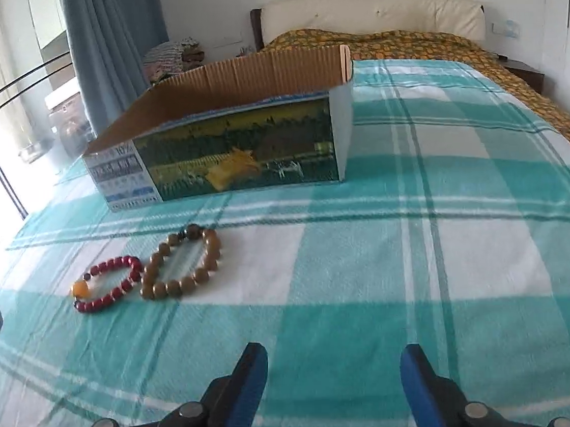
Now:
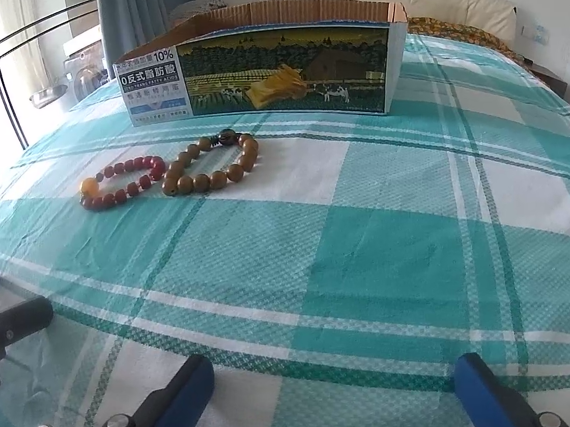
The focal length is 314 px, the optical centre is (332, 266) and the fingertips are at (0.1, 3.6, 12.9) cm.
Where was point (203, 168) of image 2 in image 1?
[175, 267]
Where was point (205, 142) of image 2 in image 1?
[174, 239]
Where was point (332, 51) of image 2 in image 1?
[277, 130]
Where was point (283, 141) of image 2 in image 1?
[243, 231]
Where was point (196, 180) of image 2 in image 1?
[168, 286]
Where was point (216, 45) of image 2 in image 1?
[168, 136]
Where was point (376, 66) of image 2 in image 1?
[323, 137]
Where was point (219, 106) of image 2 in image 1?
[184, 191]
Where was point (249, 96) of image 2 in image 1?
[209, 180]
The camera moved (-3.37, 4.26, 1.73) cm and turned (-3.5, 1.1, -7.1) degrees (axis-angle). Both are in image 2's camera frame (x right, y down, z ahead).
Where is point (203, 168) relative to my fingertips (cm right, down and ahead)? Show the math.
In image 1: (175, 267)
Lens distortion: too large to triangulate
Depth by eye ≈ 20.3 cm
Right of the camera ≈ -9.2 cm
Down from the camera ≈ -7.1 cm
From the fingertips = (right, down, depth) - fingertips = (-9.2, -7.1, 20.3) - (0.1, 3.6, 12.9) = (-9.3, -10.7, 7.4) cm
Between the fingers? no
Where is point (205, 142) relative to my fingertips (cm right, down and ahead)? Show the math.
In image 1: (174, 239)
Lens distortion: too large to triangulate
Depth by eye ≈ 21.4 cm
Right of the camera ≈ -9.8 cm
Down from the camera ≈ -9.5 cm
From the fingertips = (right, down, depth) - fingertips = (-9.8, -9.5, 21.4) - (0.1, 3.6, 12.9) = (-9.9, -13.1, 8.5) cm
Between the fingers? no
